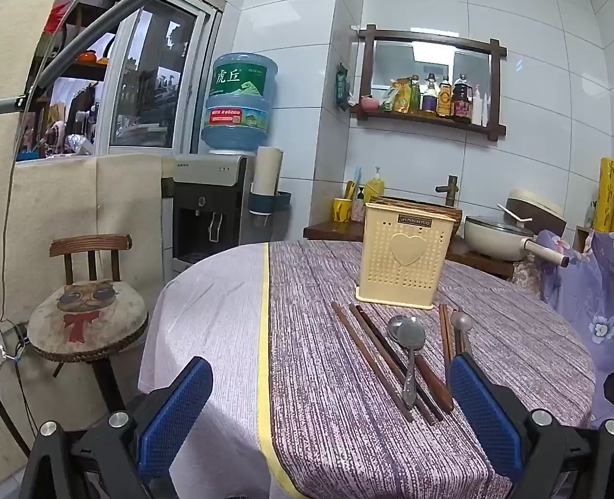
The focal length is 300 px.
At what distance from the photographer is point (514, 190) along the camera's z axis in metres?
1.047

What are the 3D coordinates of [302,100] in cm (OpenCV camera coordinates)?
(-2.7, -60.4, 109.1)

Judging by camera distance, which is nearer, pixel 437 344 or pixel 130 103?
pixel 437 344

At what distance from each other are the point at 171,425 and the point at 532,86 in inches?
68.88

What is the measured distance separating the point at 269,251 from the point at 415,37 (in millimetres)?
1346

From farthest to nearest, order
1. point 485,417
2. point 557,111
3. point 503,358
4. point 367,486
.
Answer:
point 557,111 > point 503,358 > point 367,486 > point 485,417

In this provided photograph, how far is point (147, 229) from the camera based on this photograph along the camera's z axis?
99.3 cm

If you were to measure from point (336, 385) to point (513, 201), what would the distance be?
120.4 cm

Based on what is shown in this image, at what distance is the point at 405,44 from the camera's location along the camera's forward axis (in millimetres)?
1219

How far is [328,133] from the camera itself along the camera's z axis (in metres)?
1.195

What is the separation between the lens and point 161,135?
1.033m

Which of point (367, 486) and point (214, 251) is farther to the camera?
point (214, 251)

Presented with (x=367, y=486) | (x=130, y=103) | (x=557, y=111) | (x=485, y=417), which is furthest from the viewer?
(x=557, y=111)

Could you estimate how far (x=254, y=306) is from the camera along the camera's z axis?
414 mm

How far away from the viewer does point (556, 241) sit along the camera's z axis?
2.488 ft

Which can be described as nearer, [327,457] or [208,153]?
[327,457]

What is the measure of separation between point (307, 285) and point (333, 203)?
2.976ft

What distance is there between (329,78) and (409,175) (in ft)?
2.008

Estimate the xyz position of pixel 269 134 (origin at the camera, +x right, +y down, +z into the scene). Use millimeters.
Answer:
(-163, -482, 1172)

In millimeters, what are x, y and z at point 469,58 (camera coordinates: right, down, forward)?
(793, -1007, 1108)

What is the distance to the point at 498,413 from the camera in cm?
6.2

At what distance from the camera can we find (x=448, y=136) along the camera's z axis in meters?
1.249

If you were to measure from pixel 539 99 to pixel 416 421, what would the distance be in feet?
5.334
